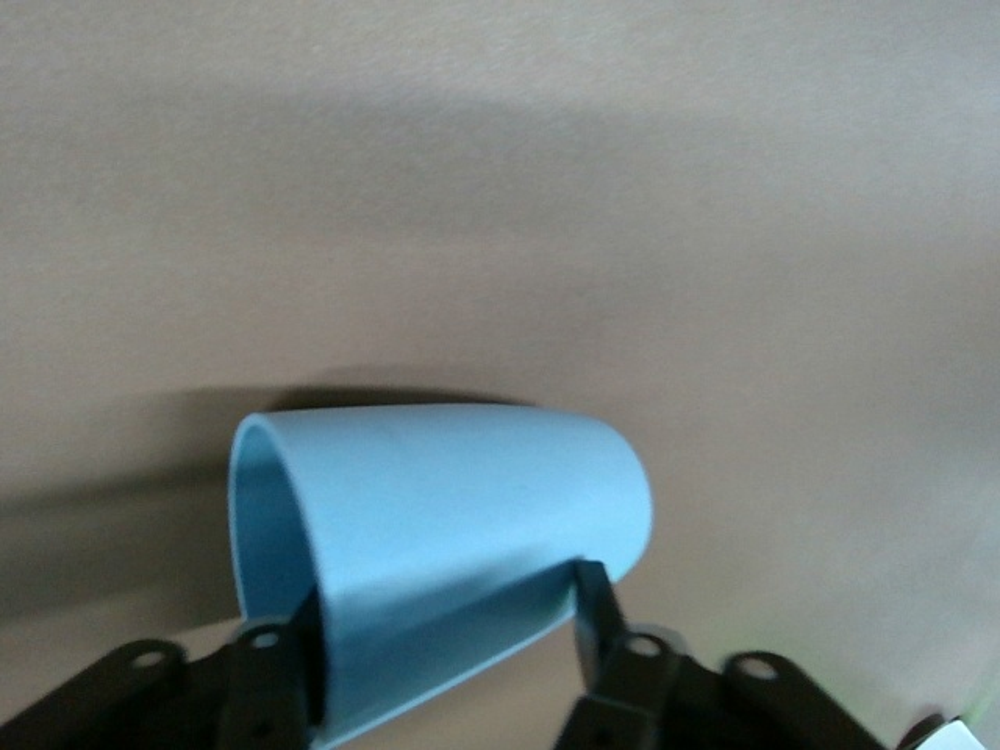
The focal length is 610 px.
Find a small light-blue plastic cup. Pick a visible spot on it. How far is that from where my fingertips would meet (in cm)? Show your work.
Where the fingertips would meet: at (466, 610), depth: about 16.4 cm
Small light-blue plastic cup: at (435, 522), depth: about 12.3 cm
Forward = object depth - fingertip depth = 12.3 - 16.4 = -4.1 cm
Right of the fingertips: about -0.4 cm
Down from the fingertips: about -3.4 cm
Distance = sqrt(forward^2 + right^2 + down^2) = sqrt((-4.1)^2 + (-0.4)^2 + (-3.4)^2) = 5.3 cm
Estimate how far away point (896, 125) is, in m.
0.23
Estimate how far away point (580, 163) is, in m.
0.17
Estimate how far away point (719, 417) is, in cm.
25.0
